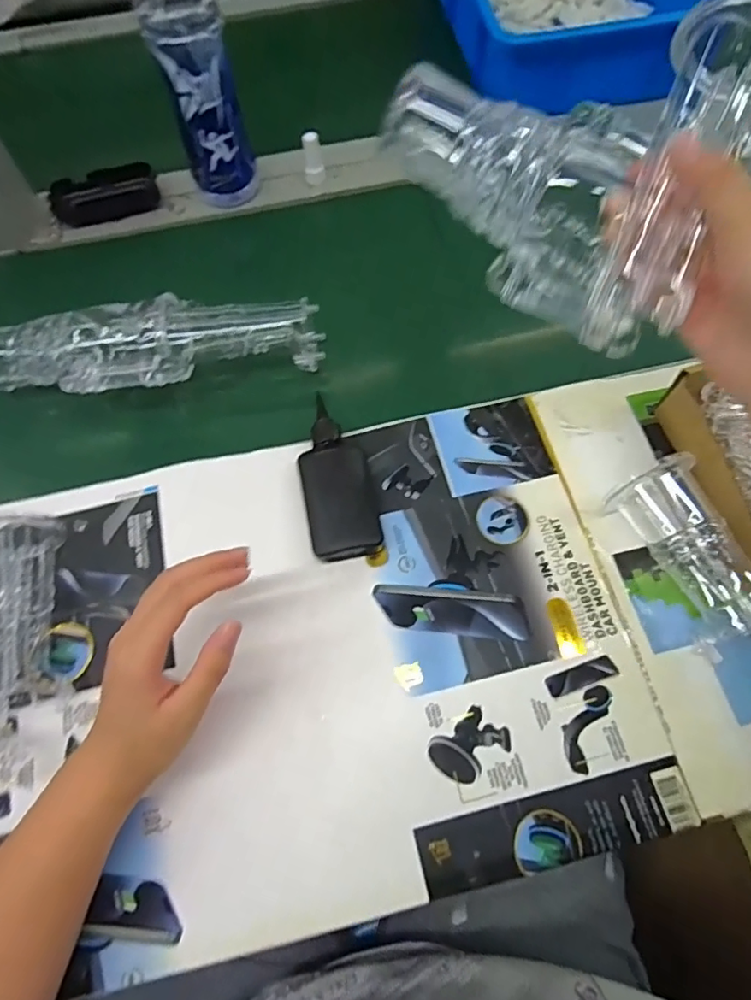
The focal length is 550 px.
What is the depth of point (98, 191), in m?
0.57
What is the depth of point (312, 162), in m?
0.58
